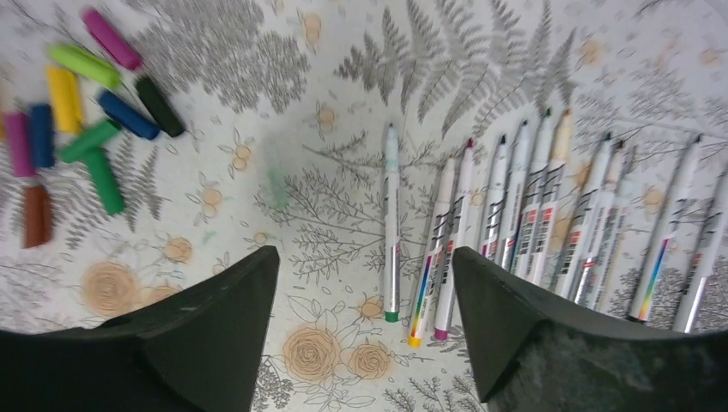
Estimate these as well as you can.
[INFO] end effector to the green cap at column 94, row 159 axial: 0.096 meters
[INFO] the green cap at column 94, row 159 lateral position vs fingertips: left 0.176 meters
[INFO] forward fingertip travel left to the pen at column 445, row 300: 0.031 meters
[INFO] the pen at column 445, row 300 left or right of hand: right
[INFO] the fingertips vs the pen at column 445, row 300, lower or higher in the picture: higher
